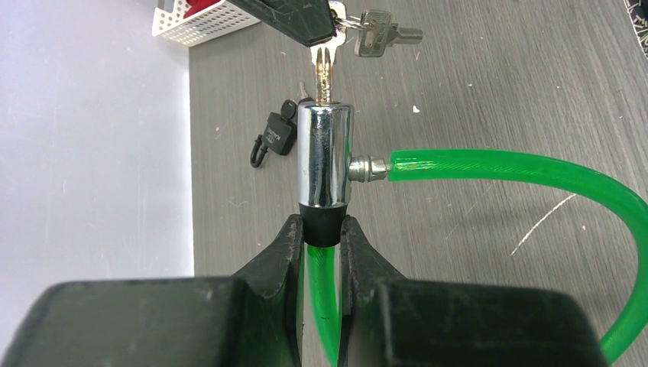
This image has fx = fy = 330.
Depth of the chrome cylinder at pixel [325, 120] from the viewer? ~11.6 cm
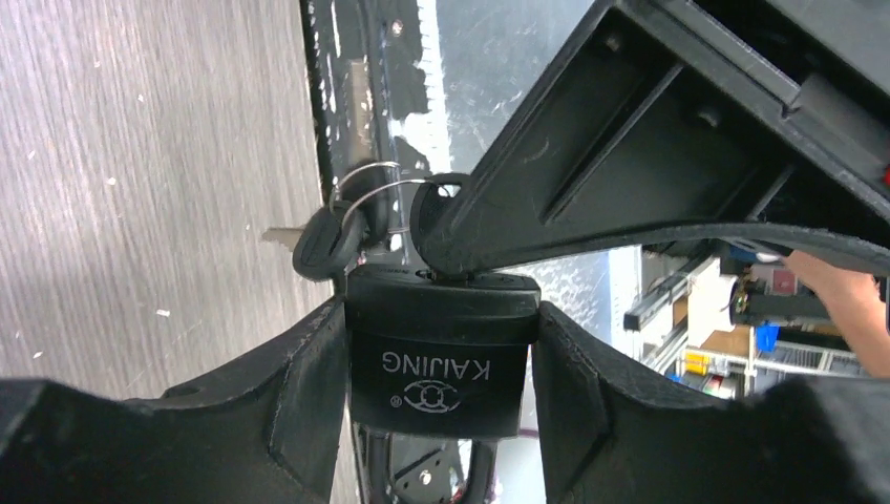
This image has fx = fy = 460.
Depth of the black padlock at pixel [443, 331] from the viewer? ~12.5 cm
